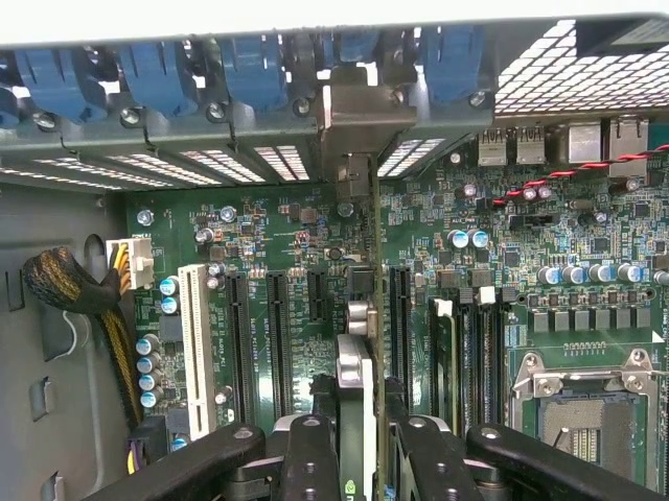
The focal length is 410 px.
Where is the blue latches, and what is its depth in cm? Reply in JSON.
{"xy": [252, 73], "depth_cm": 8.4}
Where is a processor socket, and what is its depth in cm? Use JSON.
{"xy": [585, 419], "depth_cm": 21.3}
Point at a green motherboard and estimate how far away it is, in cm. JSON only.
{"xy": [273, 240], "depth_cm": 20.7}
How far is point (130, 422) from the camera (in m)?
0.209
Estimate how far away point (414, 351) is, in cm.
21.1
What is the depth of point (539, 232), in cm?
20.8
